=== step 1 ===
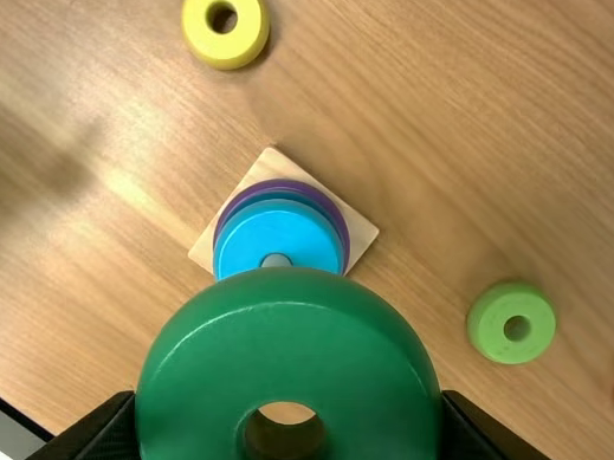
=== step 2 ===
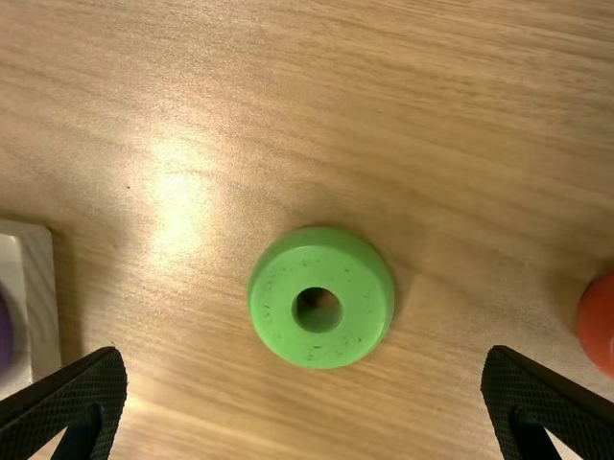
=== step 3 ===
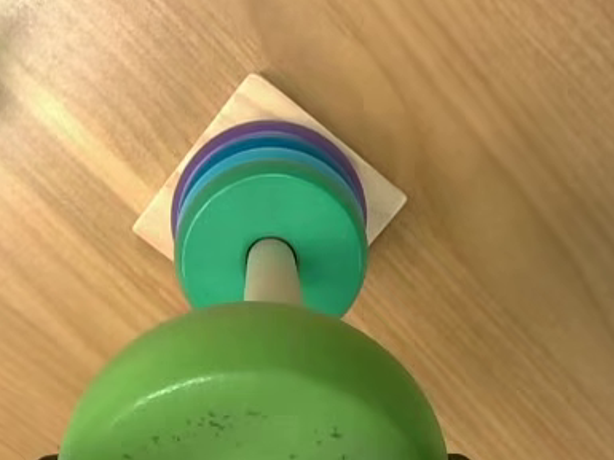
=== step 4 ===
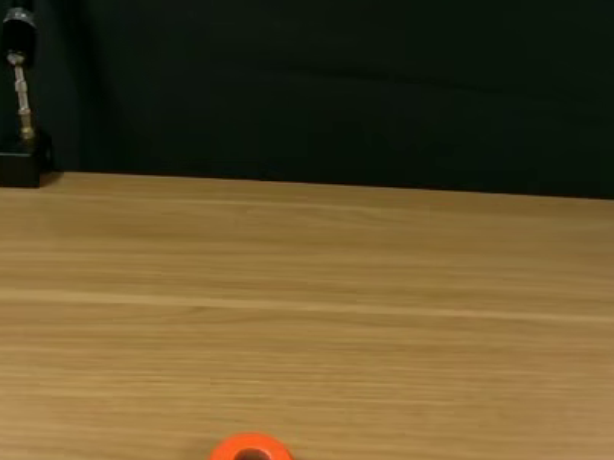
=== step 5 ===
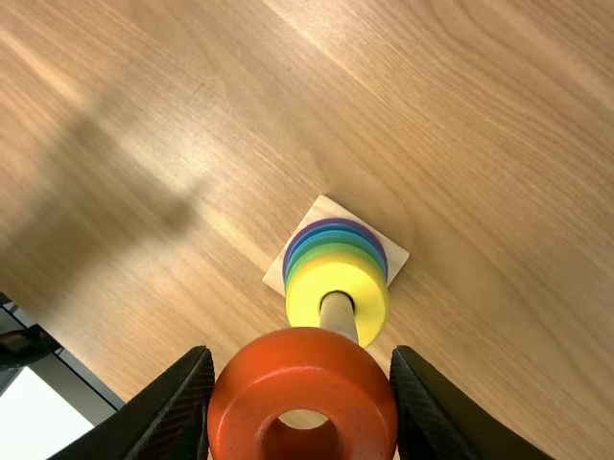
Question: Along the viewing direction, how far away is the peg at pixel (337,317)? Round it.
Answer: 6 inches from the camera.

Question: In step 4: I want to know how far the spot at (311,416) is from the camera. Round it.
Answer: 13 inches.

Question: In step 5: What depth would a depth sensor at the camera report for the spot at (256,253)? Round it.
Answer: It's about 12 inches away.

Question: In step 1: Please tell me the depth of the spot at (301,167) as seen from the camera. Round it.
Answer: 11 inches from the camera.

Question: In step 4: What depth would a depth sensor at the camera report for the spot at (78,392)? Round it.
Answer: It's roughly 13 inches from the lens.

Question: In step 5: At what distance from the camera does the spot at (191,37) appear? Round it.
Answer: Maybe 12 inches.

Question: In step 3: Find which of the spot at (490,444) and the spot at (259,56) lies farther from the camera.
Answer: The more distant is the spot at (490,444).

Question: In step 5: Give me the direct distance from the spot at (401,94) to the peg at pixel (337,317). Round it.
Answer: Best guess: 9 inches.

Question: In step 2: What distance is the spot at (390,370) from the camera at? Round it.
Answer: Somewhere near 6 inches.

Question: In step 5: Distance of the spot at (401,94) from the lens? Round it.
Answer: It's about 12 inches away.

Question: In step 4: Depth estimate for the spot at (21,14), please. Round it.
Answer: Maybe 22 inches.

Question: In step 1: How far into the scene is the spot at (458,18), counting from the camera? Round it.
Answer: 11 inches or so.

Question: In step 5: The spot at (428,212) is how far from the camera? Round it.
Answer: Around 12 inches.

